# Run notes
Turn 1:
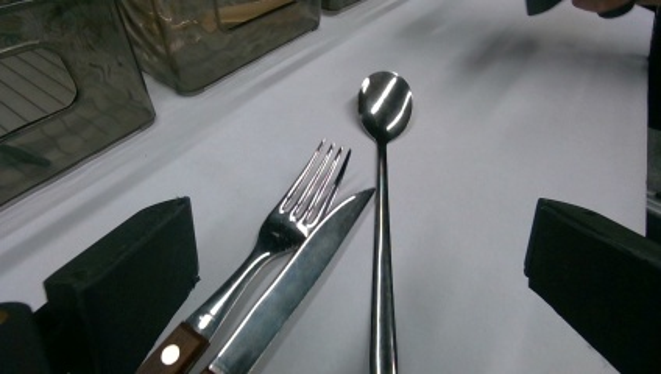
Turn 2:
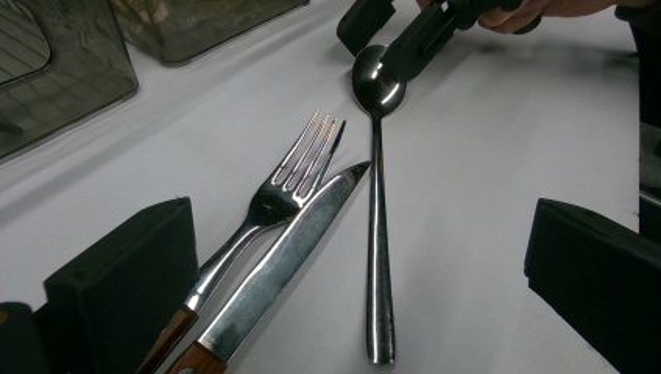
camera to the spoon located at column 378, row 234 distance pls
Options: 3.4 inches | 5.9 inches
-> 5.9 inches
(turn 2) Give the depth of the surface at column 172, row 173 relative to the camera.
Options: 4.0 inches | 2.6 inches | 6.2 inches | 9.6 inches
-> 6.2 inches
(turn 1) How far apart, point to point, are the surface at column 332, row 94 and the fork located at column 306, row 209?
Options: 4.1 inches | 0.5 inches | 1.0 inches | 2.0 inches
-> 4.1 inches
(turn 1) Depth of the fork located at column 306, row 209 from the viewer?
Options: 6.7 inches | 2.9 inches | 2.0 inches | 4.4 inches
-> 6.7 inches
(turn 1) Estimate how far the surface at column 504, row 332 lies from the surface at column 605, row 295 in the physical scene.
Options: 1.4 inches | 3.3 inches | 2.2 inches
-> 3.3 inches
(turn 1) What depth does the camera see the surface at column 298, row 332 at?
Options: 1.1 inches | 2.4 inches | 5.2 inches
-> 5.2 inches
